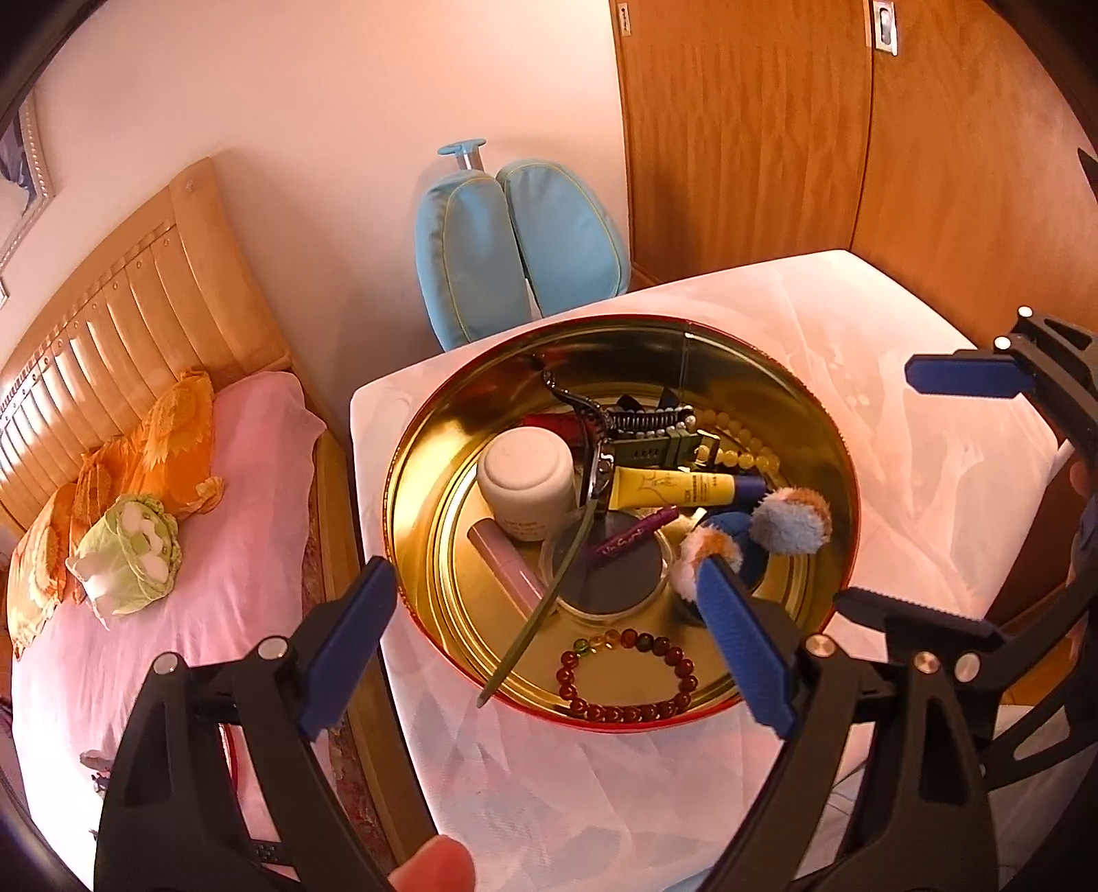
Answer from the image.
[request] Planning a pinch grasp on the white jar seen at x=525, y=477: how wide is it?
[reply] 5.6cm
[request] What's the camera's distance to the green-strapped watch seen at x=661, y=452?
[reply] 26.7cm
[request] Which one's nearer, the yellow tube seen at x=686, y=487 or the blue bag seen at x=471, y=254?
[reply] the yellow tube
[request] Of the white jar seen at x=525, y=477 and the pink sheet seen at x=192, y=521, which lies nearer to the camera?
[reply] the white jar
